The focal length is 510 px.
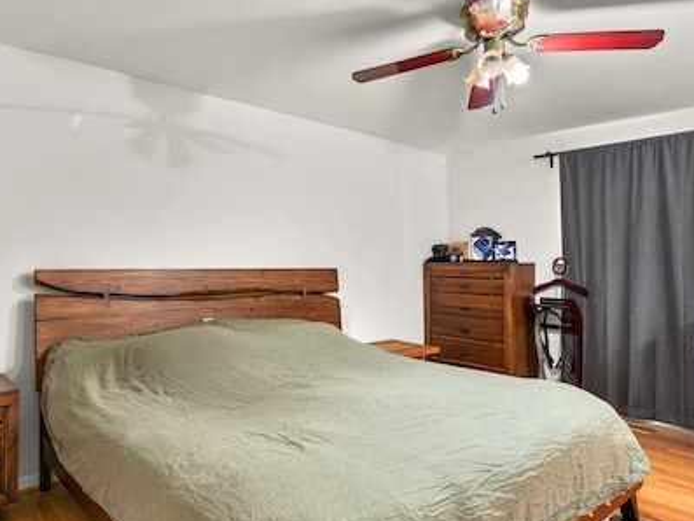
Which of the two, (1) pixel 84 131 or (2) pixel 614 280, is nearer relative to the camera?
(1) pixel 84 131

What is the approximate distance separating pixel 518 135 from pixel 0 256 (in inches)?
168

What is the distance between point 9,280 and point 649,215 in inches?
181

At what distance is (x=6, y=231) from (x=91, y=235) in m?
0.45

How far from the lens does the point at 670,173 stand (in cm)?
412

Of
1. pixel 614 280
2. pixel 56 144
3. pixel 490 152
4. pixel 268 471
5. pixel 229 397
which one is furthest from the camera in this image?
pixel 490 152

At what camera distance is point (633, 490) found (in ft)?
7.97

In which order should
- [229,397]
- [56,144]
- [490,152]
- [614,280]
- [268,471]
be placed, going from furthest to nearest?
[490,152] > [614,280] > [56,144] > [229,397] > [268,471]

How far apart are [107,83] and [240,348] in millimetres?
1885

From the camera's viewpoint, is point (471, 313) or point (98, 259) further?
point (471, 313)

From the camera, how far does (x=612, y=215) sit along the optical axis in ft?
14.5

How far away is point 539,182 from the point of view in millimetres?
4946

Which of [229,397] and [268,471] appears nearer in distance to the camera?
[268,471]

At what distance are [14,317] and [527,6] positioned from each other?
3069 mm

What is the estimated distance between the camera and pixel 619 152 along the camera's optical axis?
438 centimetres

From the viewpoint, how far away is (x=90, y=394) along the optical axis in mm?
2396

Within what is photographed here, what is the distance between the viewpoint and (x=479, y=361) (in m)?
4.83

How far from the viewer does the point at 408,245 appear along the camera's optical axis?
17.0 feet

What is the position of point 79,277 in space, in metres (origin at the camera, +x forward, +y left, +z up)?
(2.92, 1.59, -0.10)

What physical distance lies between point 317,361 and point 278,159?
1764 millimetres

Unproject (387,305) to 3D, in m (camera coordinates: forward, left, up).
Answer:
(4.95, -0.38, -0.43)

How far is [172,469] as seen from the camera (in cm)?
160

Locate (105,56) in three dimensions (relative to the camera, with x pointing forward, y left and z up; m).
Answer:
(2.94, 1.43, 1.20)
